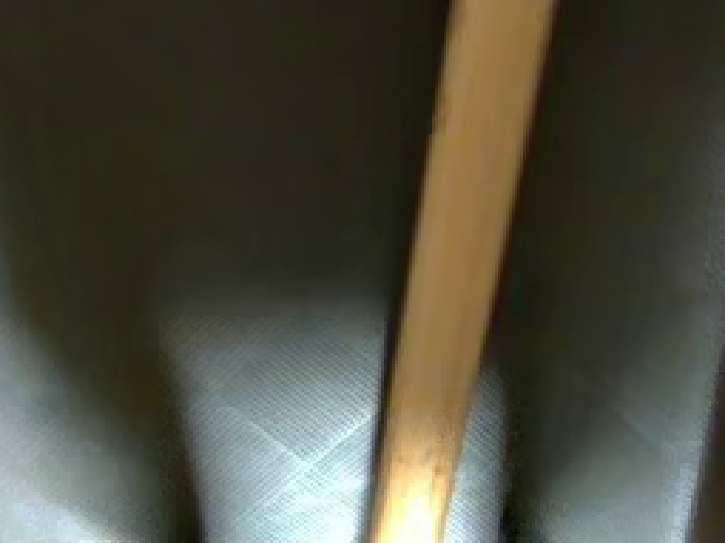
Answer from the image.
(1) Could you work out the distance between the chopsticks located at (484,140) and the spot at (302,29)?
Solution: Approx. 17 millimetres
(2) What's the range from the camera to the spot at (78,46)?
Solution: Approx. 74 millimetres
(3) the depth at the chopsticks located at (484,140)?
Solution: Approx. 74 millimetres
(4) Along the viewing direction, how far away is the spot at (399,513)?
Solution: Approx. 90 millimetres
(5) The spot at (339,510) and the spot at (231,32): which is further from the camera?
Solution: The spot at (339,510)
